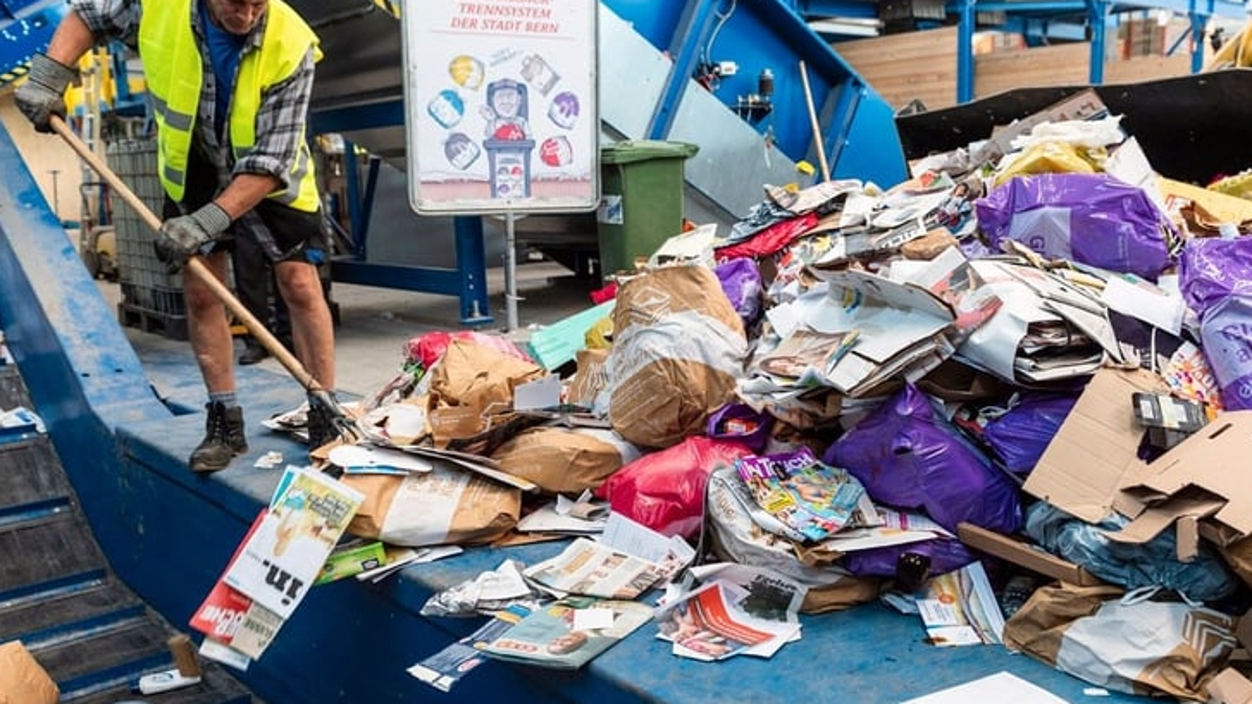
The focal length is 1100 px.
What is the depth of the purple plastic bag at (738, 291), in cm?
311.7
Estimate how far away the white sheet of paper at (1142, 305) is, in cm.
226.4
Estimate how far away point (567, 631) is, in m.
1.87
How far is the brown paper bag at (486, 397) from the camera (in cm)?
277.0
